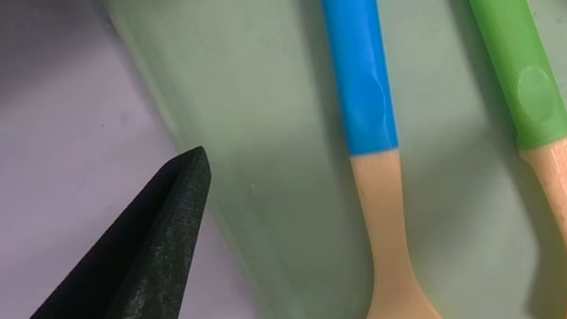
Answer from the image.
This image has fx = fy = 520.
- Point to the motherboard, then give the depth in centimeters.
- Can't see any motherboard
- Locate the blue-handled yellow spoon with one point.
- (371,213)
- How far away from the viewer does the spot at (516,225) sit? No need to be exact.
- 15 cm
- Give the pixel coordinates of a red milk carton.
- Can't see any red milk carton
